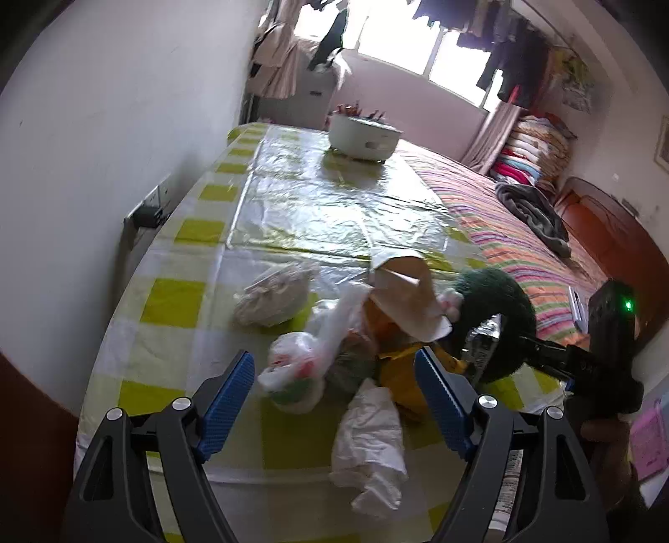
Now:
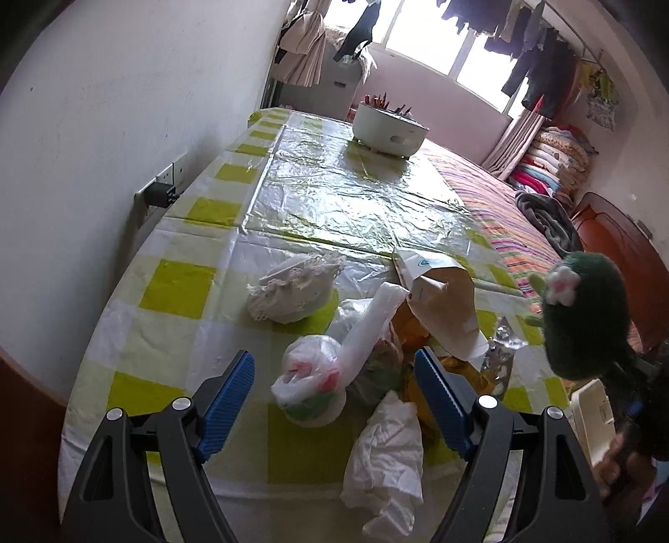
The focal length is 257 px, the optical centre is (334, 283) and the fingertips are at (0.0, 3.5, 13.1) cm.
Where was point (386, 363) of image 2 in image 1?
[360, 353]
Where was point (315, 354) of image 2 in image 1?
[292, 347]
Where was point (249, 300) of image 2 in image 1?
[236, 308]
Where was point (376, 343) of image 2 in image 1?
[347, 335]
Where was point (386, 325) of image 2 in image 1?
[354, 319]
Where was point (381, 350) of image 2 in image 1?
[353, 342]
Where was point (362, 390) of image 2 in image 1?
[341, 379]
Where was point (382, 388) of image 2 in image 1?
[359, 376]
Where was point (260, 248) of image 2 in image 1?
[244, 261]
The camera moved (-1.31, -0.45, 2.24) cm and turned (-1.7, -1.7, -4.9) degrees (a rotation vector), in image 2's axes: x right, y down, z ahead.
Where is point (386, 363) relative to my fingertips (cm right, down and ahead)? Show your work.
In image 1: (360, 353)
Lens distortion: too large to triangulate
Estimated depth ≈ 15.2 cm
Right of the camera ≈ 3.3 cm
Down from the camera ≈ 5.0 cm
From the fingertips = (right, down, depth) − fingertips = (3.3, 5.0, 15.2) − (0.0, 3.5, 13.1) = (3.3, 1.5, 2.1) cm
Between the fingers? no
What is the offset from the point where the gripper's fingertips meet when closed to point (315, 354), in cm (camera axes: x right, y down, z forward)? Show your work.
In image 1: (292, 347)
Lens distortion: small
Without the rotation = (292, 347) rotated by (1.7, 1.7, 4.9) degrees = (295, 335)
Disparity in x = 295 − 315 = -20 px
Pixels from centre = 295 − 334 = -39 px
Depth = (focal length × move right − pixels from centre × move ahead) / disparity = (257 × (-1.31) − (-39) × 2.24) / (-20) = (-336.67 − (-87.36)) / (-20) = -249.31 / (-20) = 12.5 cm
Right of the camera ≈ -1.0 cm
Down from the camera ≈ 3.6 cm
From the fingertips = (right, down, depth) − fingertips = (-1.0, 3.6, 12.5) − (0.0, 3.5, 13.1) = (-1.0, 0.1, -0.6) cm
Between the fingers? yes
